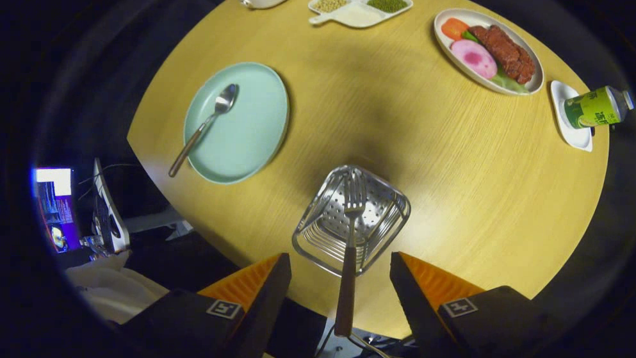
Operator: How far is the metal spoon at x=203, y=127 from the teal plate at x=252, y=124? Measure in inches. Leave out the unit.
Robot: 3.4
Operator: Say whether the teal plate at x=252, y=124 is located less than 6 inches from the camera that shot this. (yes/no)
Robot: No.
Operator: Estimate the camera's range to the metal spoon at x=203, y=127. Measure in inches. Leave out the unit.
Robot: 11.5
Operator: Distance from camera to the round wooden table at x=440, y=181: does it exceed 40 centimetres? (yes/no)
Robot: No.
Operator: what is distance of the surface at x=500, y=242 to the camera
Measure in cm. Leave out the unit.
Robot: 19.9
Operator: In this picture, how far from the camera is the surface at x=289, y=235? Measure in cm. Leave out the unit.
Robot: 28.2
